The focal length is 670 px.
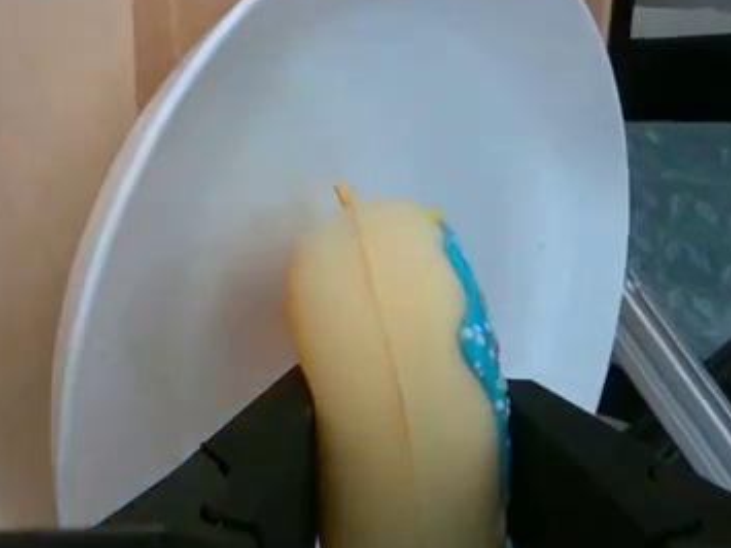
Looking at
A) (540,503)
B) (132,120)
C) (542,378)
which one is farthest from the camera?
(542,378)

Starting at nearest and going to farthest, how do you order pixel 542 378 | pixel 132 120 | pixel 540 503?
pixel 540 503, pixel 132 120, pixel 542 378

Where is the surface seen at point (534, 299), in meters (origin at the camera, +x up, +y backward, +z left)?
(-0.008, -0.217, -0.054)

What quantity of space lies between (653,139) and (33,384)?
6.456 ft

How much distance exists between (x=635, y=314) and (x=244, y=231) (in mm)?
183

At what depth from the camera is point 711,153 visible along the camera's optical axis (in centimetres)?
177.1

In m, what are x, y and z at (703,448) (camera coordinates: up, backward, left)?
(-0.063, -0.243, -0.123)

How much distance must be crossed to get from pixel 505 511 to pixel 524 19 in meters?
0.125

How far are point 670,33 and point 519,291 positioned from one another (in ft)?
4.888

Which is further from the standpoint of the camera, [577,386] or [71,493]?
[577,386]

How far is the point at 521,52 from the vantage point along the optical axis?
17.5 cm

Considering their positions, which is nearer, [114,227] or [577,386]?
[114,227]

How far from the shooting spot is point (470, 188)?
0.183 m

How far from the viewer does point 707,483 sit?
0.069 metres

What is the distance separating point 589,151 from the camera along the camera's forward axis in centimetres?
20.6

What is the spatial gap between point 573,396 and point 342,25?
15.3 centimetres

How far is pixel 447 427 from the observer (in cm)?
8.4

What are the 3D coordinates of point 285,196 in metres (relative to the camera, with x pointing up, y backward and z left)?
(0.015, -0.132, 0.016)

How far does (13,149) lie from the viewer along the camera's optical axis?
9.8 cm

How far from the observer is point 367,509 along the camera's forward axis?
8.6 centimetres

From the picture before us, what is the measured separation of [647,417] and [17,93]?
0.795ft

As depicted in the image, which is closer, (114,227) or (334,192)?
(114,227)

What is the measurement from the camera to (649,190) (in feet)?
6.368
